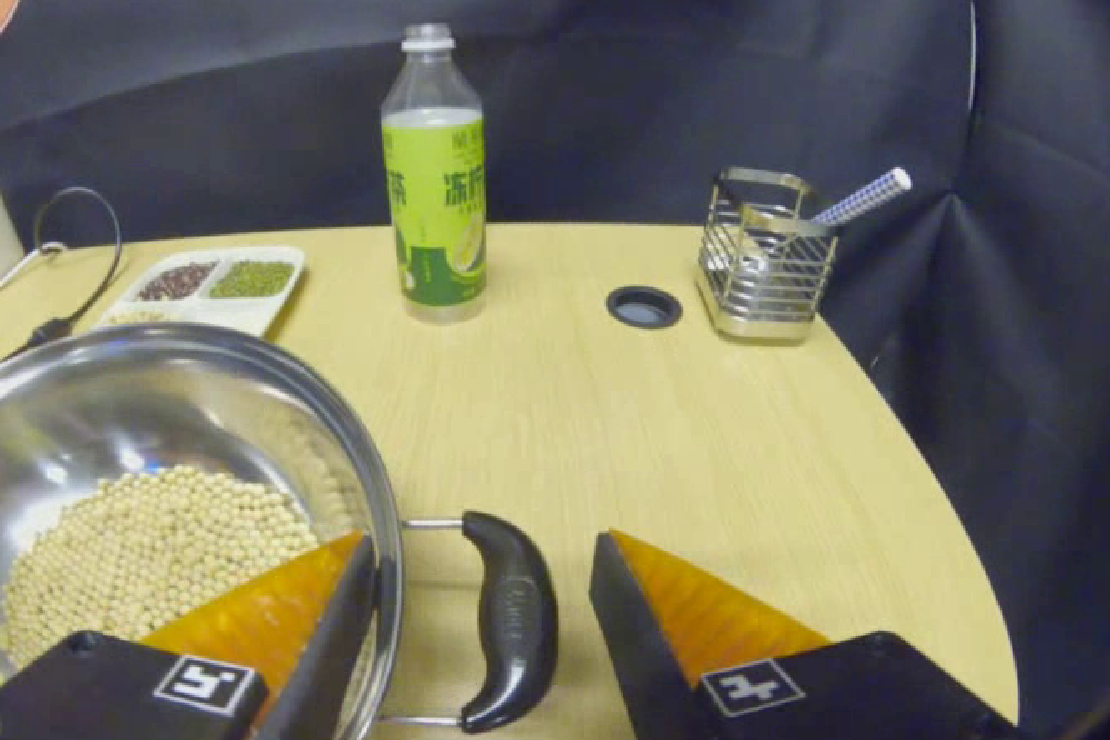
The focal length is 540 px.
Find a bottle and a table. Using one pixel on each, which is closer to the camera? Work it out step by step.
Bottle: pixel (431, 174), depth ≈ 30.2 cm
Table: pixel (645, 458), depth ≈ 26.1 cm
Comparison: 26.1 < 30.2
Closer to the camera: table
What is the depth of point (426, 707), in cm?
15.7
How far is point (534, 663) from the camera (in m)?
0.112
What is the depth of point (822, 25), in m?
0.426
